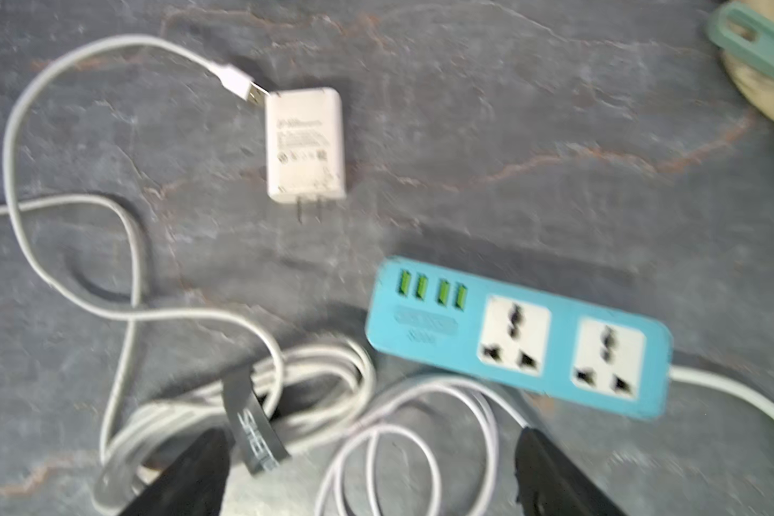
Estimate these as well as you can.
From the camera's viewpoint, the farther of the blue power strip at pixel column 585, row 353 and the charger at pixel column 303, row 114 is the charger.
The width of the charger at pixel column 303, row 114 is 1.8 inches.
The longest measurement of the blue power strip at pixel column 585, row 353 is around 6.2 inches.
